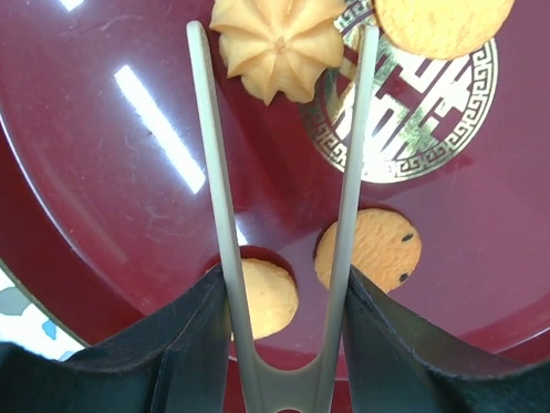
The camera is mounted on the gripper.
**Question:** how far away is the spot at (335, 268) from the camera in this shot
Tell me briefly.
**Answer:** 13.0 cm or so.

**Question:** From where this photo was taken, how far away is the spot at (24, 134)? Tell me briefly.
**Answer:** Roughly 15.8 cm.

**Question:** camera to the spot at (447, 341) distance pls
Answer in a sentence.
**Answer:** It's about 8.3 cm away.

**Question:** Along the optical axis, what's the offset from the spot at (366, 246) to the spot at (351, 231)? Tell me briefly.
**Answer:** About -4.2 cm.

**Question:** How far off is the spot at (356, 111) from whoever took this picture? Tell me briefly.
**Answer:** About 13.0 cm from the camera.

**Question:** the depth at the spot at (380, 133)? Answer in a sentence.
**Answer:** The spot at (380, 133) sits about 15.9 cm away.

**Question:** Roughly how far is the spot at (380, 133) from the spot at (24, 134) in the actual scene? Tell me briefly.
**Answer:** About 12.7 cm.

